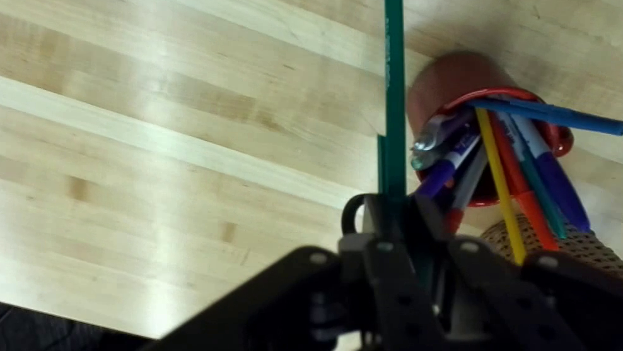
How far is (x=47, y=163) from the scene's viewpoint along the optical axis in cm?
41.2

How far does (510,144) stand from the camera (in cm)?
30.9

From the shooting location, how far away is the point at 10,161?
1.351ft

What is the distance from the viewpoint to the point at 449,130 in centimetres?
27.6

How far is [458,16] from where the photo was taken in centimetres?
33.1

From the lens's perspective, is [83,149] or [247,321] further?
[83,149]

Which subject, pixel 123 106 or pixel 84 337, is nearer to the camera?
pixel 123 106

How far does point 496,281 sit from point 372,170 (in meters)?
0.301

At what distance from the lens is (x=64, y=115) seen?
1.263 ft

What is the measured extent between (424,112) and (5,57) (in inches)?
12.46

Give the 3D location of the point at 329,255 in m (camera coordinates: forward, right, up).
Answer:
(0.120, 0.005, -0.021)

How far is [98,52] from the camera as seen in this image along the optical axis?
1.161 feet

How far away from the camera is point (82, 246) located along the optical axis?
0.463 meters

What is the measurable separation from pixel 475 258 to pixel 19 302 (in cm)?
54.3

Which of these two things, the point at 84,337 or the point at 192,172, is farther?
the point at 84,337

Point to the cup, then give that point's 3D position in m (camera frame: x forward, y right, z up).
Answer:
(451, 85), at (0.293, 0.089, 0.057)

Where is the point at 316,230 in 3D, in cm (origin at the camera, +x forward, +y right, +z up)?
(44.2, 0.5, -5.3)

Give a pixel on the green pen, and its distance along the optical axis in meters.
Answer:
(395,77), 0.184 meters

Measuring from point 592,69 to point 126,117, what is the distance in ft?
1.212
